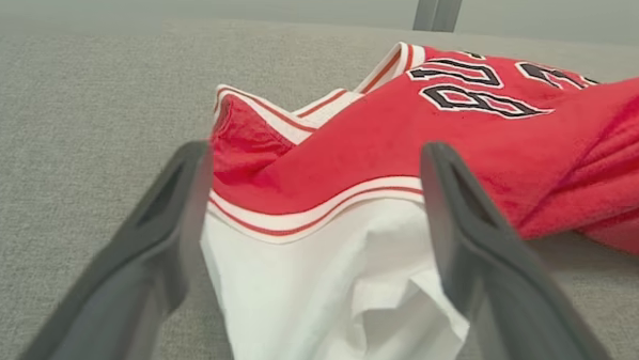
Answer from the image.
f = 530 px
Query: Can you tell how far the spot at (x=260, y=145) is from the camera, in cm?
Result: approx. 26.9 centimeters
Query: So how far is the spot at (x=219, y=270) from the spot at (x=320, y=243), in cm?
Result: approx. 4.4 centimeters
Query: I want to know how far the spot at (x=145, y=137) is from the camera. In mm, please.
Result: approx. 315 millimeters
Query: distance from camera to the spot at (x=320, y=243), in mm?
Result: approx. 229 millimeters
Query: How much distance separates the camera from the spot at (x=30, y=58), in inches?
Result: approx. 15.3 inches
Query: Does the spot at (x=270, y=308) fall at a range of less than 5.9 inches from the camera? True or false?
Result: false
